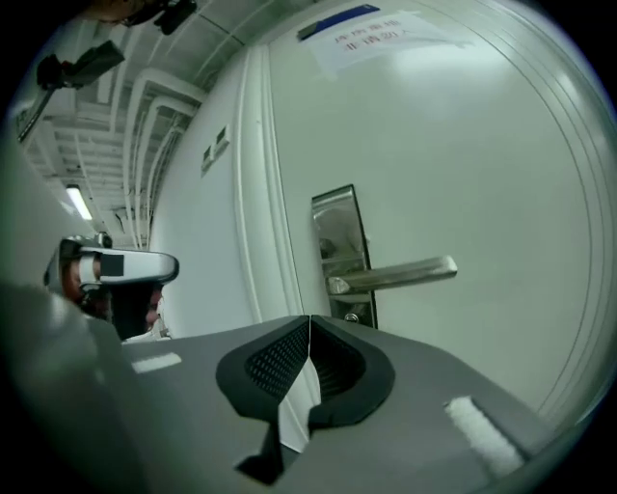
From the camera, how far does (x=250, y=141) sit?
282 millimetres

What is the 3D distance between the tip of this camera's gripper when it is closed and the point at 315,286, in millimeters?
127

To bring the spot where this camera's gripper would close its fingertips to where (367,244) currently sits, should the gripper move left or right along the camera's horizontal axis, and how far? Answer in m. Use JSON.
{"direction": "right", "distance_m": 0.084}

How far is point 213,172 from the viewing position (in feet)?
1.353

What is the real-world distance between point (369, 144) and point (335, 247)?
15.8 cm

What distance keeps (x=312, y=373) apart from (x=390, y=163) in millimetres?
398

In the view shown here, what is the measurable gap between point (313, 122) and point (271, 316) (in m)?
0.378

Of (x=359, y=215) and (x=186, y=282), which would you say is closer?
(x=359, y=215)

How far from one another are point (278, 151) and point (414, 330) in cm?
38.4

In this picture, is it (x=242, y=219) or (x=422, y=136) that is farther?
(x=242, y=219)

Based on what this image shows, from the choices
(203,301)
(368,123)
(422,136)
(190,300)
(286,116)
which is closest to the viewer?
(422,136)

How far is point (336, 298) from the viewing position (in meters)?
0.206

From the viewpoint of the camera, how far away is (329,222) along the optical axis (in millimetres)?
207

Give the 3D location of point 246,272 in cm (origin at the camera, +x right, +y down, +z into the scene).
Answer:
(-13.1, 5.5, 28.4)

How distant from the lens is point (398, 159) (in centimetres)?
15.7

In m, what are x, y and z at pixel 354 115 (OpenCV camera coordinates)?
(0.070, -0.207, 0.179)

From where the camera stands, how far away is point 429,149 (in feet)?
0.437

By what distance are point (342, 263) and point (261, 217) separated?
0.176 metres

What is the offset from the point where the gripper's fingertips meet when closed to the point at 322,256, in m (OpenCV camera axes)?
(0.026, -0.038, 0.108)

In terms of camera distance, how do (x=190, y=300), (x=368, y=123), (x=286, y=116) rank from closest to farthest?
(x=368, y=123)
(x=286, y=116)
(x=190, y=300)

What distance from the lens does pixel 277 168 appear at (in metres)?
0.262

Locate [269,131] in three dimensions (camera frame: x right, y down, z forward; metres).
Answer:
(-0.090, -0.254, 0.268)

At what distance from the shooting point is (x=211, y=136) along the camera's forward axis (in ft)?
1.436

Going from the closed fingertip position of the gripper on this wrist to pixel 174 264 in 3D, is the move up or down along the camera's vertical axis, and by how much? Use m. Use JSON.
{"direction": "up", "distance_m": 0.035}

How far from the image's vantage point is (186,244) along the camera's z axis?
600mm

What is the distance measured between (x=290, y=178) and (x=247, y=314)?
33.3 centimetres
